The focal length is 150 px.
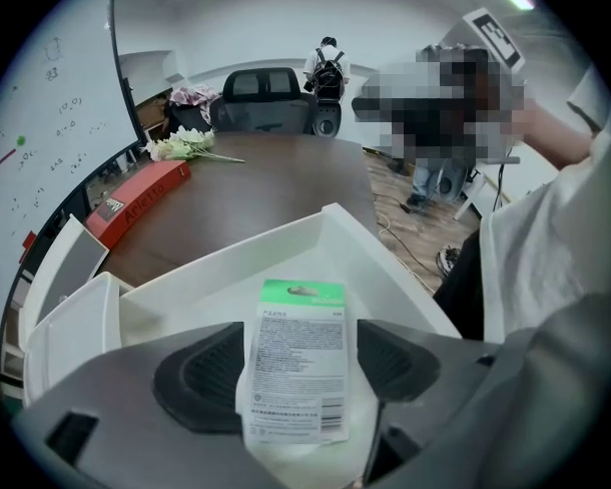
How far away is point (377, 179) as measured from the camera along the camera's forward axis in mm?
1799

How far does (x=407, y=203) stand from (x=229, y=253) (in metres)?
1.93

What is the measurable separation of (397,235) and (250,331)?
1.38 metres

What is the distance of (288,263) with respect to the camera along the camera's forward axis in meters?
0.16

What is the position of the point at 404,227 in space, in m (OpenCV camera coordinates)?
(0.922, -0.156, 1.274)

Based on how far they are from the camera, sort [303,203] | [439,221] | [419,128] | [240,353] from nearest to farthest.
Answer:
[240,353], [419,128], [303,203], [439,221]

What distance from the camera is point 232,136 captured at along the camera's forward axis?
1.573 ft

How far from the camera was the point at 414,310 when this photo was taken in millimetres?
92

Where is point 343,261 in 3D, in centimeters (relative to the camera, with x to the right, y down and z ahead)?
(3.6, 1.6, 14.3)

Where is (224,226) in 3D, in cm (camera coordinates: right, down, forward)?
(-11.7, -2.6, 20.3)

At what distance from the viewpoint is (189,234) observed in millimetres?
189

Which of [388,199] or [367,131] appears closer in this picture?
[388,199]

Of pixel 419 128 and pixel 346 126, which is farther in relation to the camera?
pixel 346 126

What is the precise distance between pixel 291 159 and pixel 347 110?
104.85 inches

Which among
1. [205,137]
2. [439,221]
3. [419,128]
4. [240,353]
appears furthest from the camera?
[439,221]

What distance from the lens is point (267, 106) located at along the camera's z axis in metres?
0.56

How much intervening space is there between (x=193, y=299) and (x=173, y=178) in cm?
31.6

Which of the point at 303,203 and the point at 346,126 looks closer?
the point at 303,203

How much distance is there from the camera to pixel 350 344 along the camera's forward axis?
11.4 centimetres

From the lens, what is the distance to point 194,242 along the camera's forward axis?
0.18 m

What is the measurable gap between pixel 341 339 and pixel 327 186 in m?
0.26

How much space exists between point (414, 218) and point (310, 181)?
155.8 centimetres

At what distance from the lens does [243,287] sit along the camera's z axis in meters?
0.14
